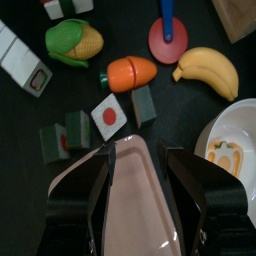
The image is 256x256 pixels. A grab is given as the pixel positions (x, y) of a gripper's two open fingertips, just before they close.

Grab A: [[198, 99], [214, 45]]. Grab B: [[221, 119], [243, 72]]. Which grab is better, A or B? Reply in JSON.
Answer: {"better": "A", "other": "slips"}

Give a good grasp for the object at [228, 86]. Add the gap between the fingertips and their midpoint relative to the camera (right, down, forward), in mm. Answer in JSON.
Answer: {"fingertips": [[194, 94], [218, 50]], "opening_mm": 65, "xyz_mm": [118, -67, 236]}

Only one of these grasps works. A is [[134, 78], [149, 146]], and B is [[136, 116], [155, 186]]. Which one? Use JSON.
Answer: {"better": "A", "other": "finger_hits_object"}

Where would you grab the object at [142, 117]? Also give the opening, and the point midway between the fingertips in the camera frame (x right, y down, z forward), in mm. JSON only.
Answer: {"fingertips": [[127, 117], [157, 104]], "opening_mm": 45, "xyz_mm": [21, -22, 230]}

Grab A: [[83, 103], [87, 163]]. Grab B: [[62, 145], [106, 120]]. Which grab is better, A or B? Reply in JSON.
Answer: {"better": "A", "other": "blocked"}

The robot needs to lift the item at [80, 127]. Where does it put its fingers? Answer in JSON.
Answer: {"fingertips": [[84, 101], [84, 165]]}

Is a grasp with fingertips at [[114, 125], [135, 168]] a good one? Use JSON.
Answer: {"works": false, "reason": "finger_hits_object"}

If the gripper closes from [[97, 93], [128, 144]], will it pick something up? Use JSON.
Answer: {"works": true}

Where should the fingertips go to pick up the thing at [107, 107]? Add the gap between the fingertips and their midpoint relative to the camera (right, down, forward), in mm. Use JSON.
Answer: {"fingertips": [[99, 100], [121, 140]], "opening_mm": 56, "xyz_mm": [-26, -12, 232]}

